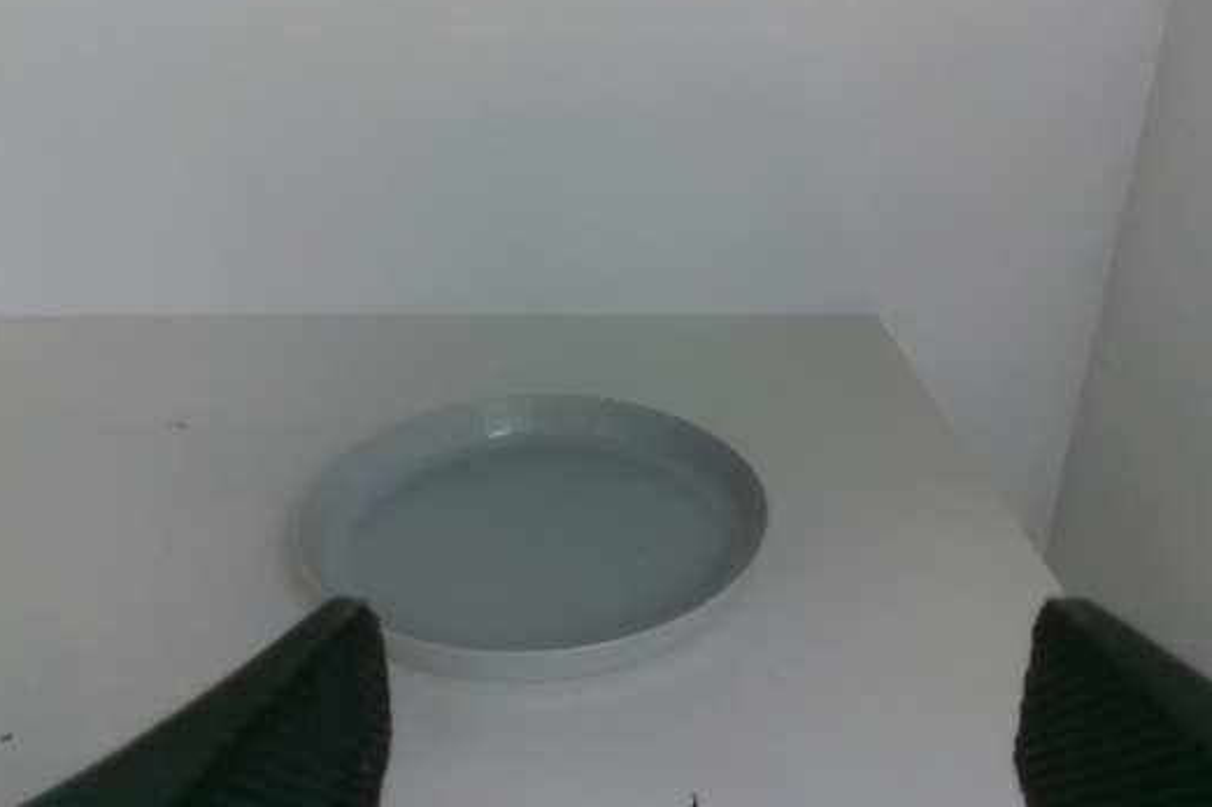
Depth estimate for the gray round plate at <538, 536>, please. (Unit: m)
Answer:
0.433 meters.
